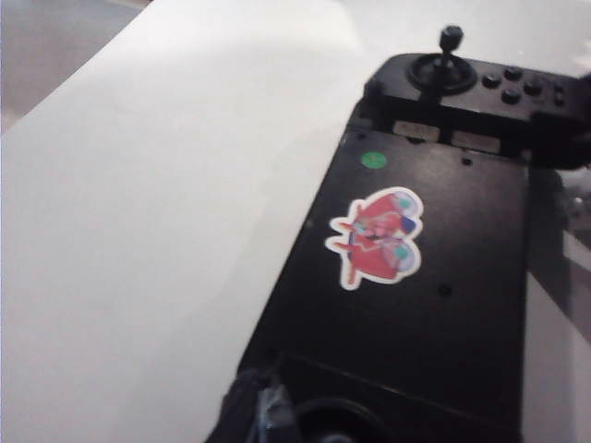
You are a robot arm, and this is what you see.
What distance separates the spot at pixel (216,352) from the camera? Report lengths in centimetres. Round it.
15 cm or so.

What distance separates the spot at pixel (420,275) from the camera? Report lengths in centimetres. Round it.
15 cm or so.

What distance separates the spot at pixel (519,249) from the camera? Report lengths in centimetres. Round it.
15 cm or so.

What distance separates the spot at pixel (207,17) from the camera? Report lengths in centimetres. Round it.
29 cm or so.

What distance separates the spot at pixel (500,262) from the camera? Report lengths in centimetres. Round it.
15 cm or so.

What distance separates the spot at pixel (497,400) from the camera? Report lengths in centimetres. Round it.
12 cm or so.

